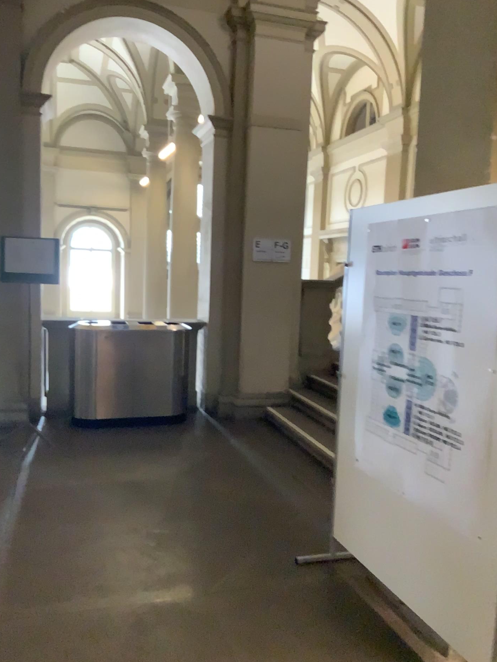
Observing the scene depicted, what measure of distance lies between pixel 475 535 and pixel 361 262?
1.36 m

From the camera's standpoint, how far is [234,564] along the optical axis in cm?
306

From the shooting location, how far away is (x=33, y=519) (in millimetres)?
3520

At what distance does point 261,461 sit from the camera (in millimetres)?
4721

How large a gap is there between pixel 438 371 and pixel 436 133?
3.70 feet

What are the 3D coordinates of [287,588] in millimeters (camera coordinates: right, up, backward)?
(196, -1294, -2856)

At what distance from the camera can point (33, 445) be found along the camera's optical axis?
4809mm

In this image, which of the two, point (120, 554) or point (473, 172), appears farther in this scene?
point (120, 554)

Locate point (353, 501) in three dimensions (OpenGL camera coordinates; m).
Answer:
(0.56, -0.90, -3.00)

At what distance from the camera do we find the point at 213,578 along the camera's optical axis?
2924mm

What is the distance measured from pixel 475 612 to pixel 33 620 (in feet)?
6.13

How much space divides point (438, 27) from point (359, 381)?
173cm

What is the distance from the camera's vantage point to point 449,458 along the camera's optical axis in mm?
2243

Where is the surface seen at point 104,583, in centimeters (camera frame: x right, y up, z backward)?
(-72, -126, -285)

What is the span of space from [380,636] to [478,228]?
180cm

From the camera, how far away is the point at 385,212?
2673 millimetres

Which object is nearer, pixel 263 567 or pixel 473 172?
pixel 473 172

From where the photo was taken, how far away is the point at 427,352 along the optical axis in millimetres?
2377

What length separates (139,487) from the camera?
4066mm

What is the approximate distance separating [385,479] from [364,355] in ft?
2.03
